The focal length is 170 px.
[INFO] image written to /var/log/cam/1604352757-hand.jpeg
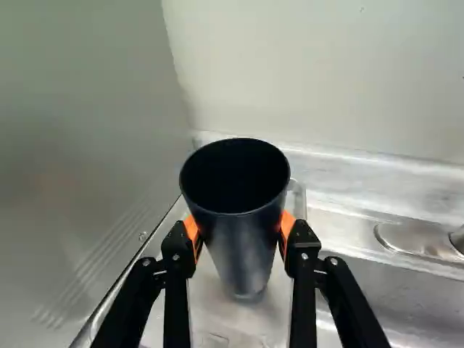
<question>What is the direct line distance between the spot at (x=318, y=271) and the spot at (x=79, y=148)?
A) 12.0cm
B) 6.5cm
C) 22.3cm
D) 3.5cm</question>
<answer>C) 22.3cm</answer>
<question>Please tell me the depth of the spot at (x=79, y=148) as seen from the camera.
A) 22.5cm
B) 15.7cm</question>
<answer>B) 15.7cm</answer>
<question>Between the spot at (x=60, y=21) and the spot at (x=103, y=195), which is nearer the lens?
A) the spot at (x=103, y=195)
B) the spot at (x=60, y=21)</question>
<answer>B) the spot at (x=60, y=21)</answer>
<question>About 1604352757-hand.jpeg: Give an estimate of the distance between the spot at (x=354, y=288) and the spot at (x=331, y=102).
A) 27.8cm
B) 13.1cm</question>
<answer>A) 27.8cm</answer>
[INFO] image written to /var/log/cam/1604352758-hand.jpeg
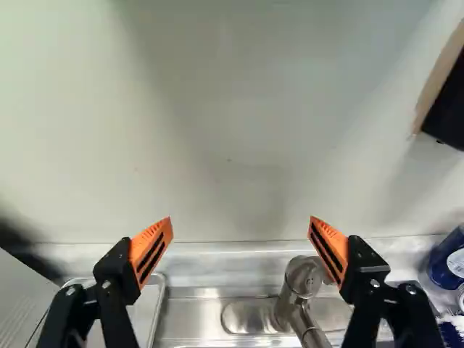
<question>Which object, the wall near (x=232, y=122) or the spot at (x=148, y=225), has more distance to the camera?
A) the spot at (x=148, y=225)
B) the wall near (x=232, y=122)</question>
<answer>A) the spot at (x=148, y=225)</answer>
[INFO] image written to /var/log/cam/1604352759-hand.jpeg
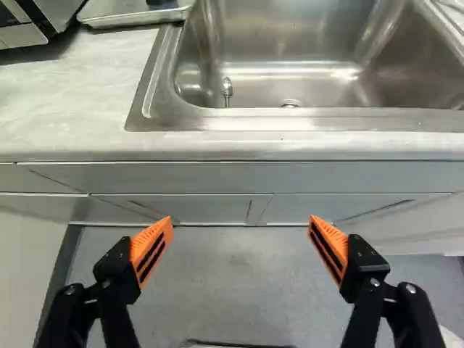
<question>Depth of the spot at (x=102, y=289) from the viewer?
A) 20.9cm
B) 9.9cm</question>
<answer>B) 9.9cm</answer>
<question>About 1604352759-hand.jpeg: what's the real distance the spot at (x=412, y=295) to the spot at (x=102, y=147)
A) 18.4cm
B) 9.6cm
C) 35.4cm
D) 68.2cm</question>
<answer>C) 35.4cm</answer>
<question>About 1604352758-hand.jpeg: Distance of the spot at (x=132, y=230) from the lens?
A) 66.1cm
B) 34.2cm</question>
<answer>B) 34.2cm</answer>
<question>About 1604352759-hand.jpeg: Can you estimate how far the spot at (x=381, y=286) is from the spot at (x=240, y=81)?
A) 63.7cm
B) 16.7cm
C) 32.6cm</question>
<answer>A) 63.7cm</answer>
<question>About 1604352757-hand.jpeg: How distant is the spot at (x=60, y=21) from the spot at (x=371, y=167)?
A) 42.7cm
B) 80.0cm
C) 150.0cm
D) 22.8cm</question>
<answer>A) 42.7cm</answer>
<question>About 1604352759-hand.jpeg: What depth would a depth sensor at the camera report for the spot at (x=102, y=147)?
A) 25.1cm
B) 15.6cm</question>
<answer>A) 25.1cm</answer>
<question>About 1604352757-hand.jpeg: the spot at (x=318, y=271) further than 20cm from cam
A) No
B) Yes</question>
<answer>A) No</answer>
